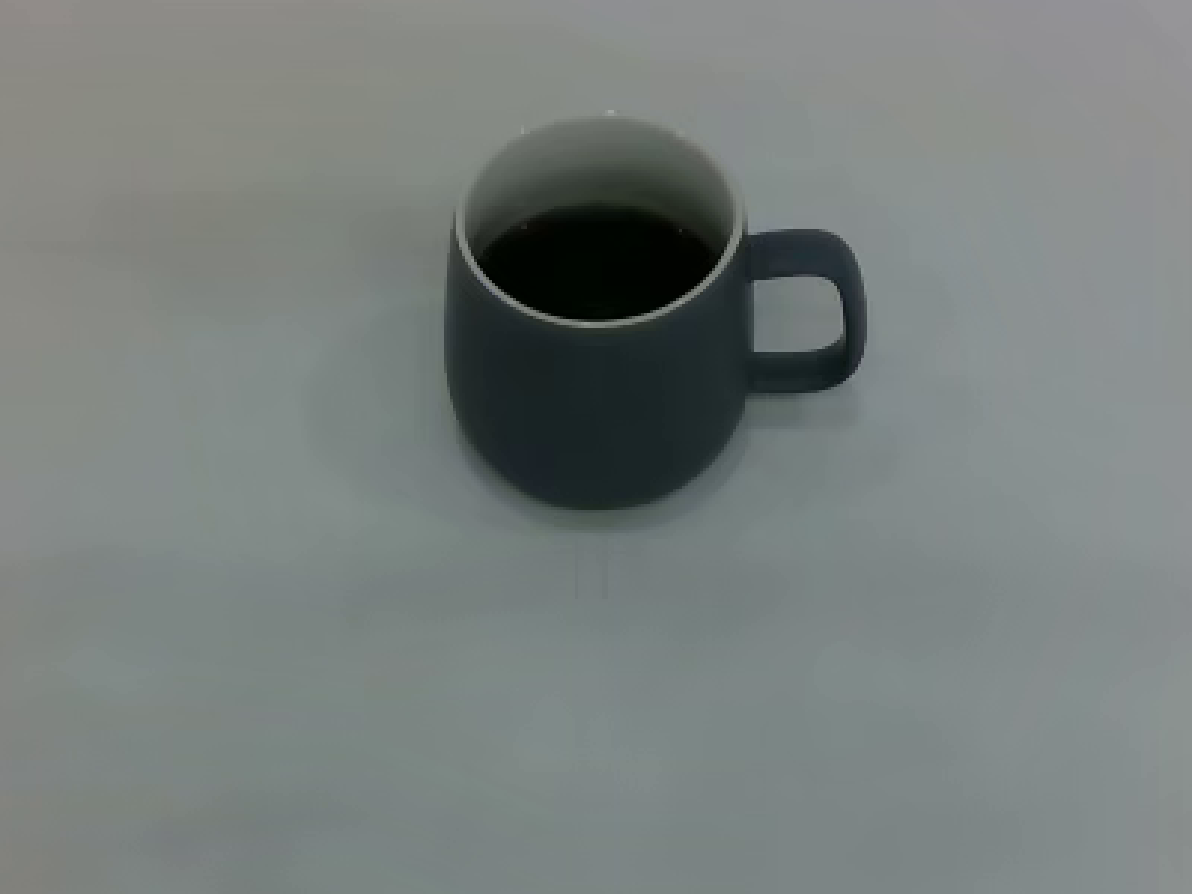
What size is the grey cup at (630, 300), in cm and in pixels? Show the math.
True size ≈ 11.0 cm
Edges: (523, 134), (723, 445)
Apparent size = sqrt((723 - 523)^2 + (445 - 134)^2) = 370 px
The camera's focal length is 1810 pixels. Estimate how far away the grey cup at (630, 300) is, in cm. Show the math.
Depth = focal length * true size / apparent size = 1810 * 11.0 / 370 = 53.8 cm
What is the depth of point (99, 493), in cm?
56.2
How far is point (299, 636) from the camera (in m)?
0.54
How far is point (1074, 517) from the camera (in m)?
0.56
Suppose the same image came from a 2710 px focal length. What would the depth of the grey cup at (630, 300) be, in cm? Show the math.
Depth = focal length * true size / apparent size = 2710 * 11.0 / 370 = 80.6 cm
